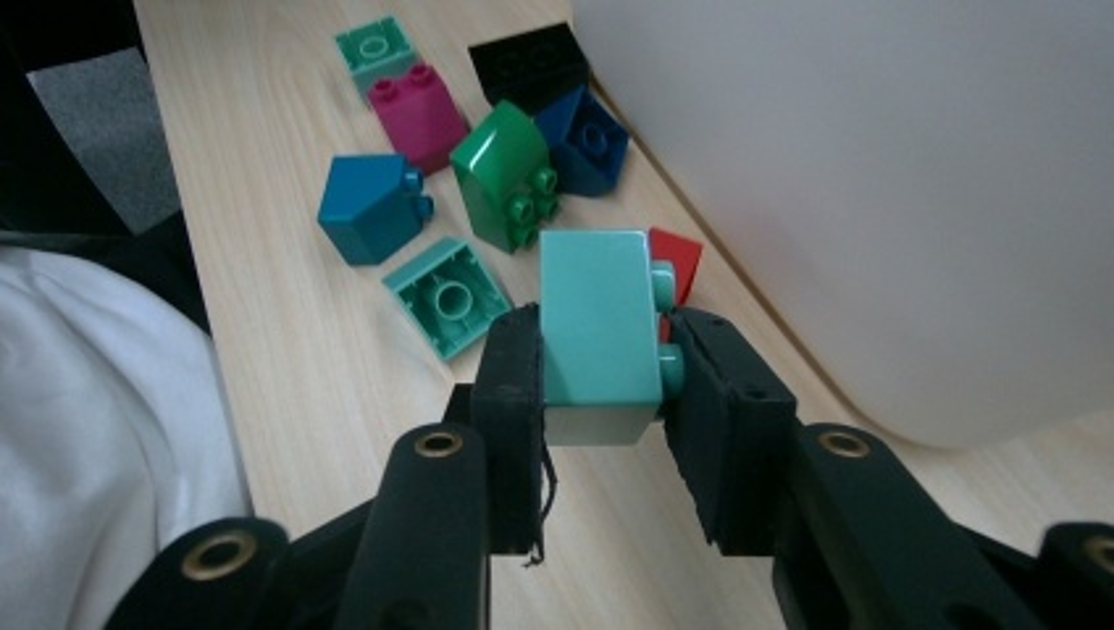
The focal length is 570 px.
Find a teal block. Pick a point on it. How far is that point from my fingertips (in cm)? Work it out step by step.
Where the fingertips would meet: pixel (601, 348), depth ≈ 11.2 cm
Teal block: pixel (377, 48), depth ≈ 27.1 cm
Ahead = object depth - fingertip depth = 27.1 - 11.2 = 15.9 cm
Right of the fingertips ≈ -9.4 cm
Down from the fingertips ≈ -13.4 cm
Total distance = sqrt(ahead^2 + right^2 + down^2) = sqrt(15.9^2 + (-9.4)^2 + (-13.4)^2) = 22.8 cm
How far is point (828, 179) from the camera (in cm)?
15.0
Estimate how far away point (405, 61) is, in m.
0.262
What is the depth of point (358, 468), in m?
0.195
